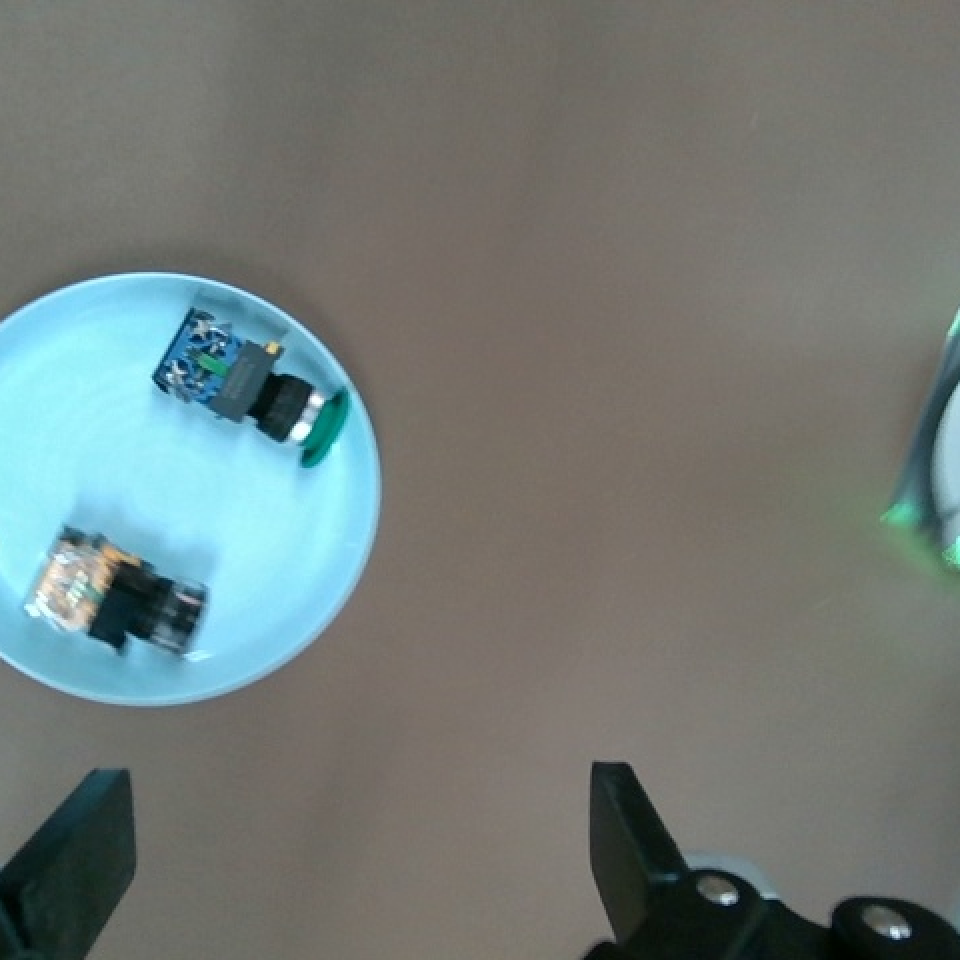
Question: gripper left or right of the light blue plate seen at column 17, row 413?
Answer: Right

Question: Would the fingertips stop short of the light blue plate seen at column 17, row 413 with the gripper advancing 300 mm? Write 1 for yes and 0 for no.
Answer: 0

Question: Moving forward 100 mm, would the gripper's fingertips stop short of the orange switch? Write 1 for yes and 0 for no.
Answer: 1

